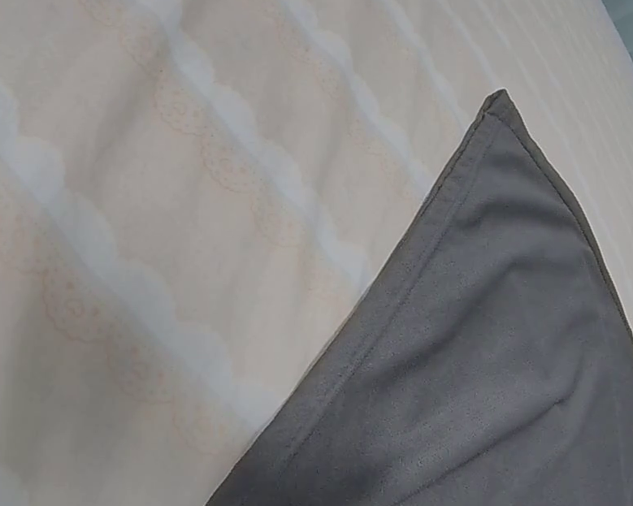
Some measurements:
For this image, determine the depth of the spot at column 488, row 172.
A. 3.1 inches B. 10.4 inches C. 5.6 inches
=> B. 10.4 inches
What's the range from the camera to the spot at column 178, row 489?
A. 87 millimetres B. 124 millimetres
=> B. 124 millimetres
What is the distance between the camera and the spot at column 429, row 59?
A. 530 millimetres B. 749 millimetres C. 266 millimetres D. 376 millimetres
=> C. 266 millimetres
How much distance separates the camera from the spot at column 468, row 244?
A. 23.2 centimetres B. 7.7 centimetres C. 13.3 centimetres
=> A. 23.2 centimetres
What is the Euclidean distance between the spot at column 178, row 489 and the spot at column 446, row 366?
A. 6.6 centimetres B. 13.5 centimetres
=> B. 13.5 centimetres
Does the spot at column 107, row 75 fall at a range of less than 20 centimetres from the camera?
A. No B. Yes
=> B. Yes
